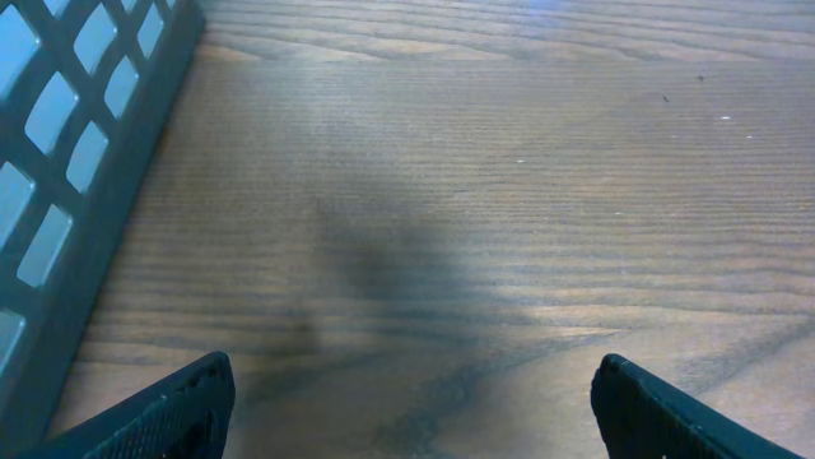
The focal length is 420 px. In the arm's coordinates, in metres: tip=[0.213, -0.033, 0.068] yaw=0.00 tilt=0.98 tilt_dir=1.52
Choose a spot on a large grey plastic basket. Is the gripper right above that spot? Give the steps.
Large grey plastic basket: at (94, 52)
Spot straight below the gripper: (391, 414)
Offset right in the picture ~ -0.113 m
Offset up in the picture ~ 0.109 m
Picture right, in the arm's axes = (cos(yaw), sin(yaw)) = (cos(0.00), sin(0.00)) = (1.000, 0.000)
Picture up, in the arm's axes = (-sin(yaw), cos(yaw)) = (0.000, 1.000)
Move = offset right * picture right + offset up * picture up = -0.113 * (1.000, 0.000) + 0.109 * (0.000, 1.000) = (-0.113, 0.109) m
New position = tip + move = (0.213, -0.033) + (-0.113, 0.109) = (0.100, 0.076) m
Length of the move = sqrt((-0.113)**2 + 0.109**2) = 0.157 m
Lined up (within 0.02 m)? 0.157 >= 0.02, so no
